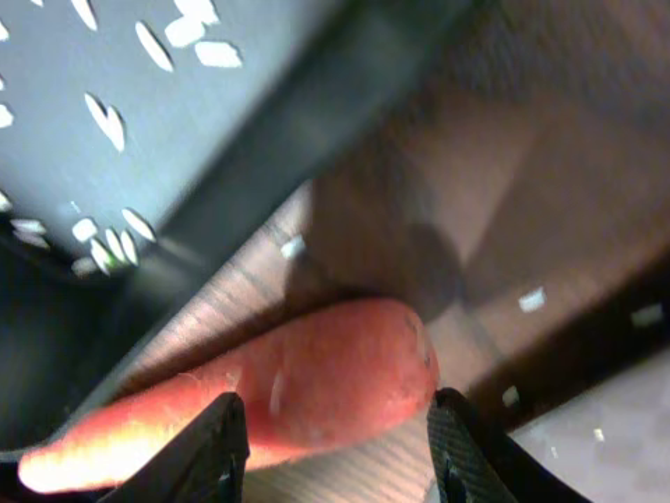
Prompt: Give the depth of the spot at (140, 200) relative to the camera.
Response: 9.4 cm

Prompt: Which is closer: the spot at (31, 248), the spot at (644, 165)?
Response: the spot at (644, 165)

Prompt: What's the z-distance of the spot at (263, 71) from the camera?
Response: 7.8 cm

Prompt: depth from camera for the spot at (253, 148)
Response: 8.6 cm

Prompt: Give the depth of the spot at (433, 267) relative to the camera.
Response: 9.9 cm

Prompt: Measure the straight-line distance from the spot at (140, 200) to the spot at (253, 148).
Response: 2.8 cm

Prompt: the depth at the spot at (385, 348)?
Response: 9.5 cm

